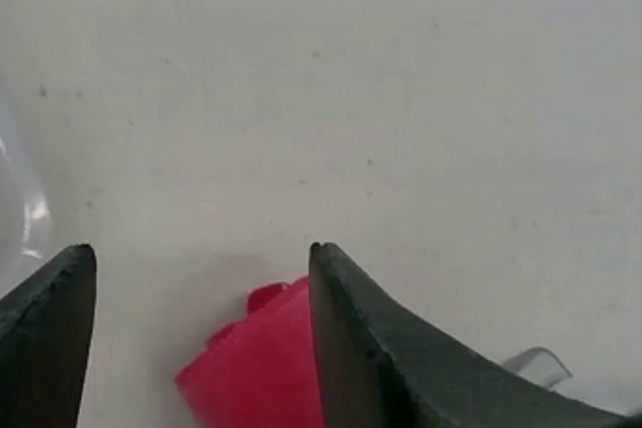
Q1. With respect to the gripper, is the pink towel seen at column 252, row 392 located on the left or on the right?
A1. Right.

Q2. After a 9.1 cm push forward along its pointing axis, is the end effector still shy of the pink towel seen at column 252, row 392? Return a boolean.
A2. False

